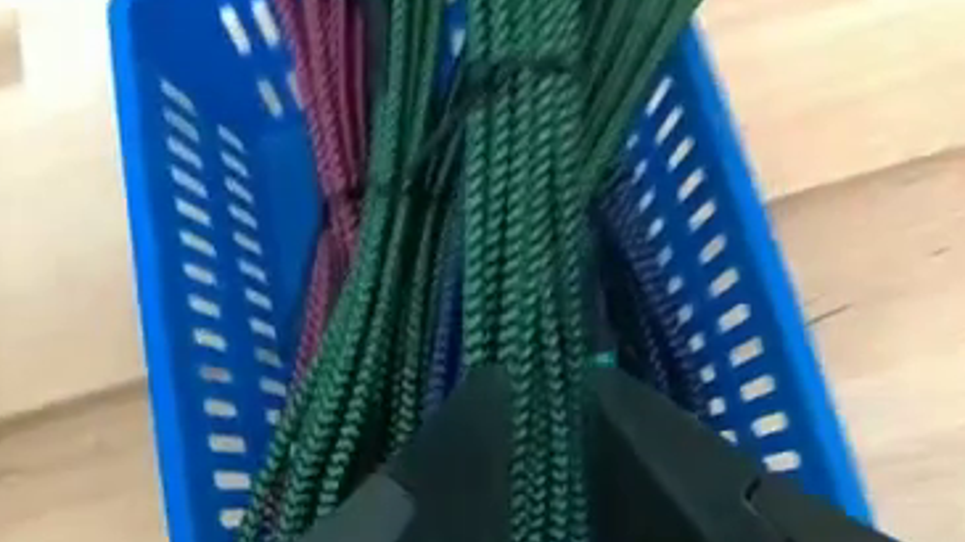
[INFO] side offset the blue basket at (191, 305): Left by 6 cm
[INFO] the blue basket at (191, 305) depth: 17 cm
